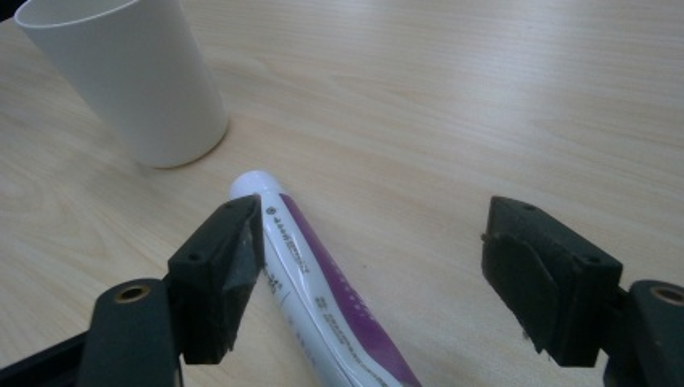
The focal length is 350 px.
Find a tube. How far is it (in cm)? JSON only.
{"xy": [323, 282], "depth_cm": 13.5}
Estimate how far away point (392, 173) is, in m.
0.205
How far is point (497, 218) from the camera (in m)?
0.094
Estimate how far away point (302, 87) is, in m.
0.272
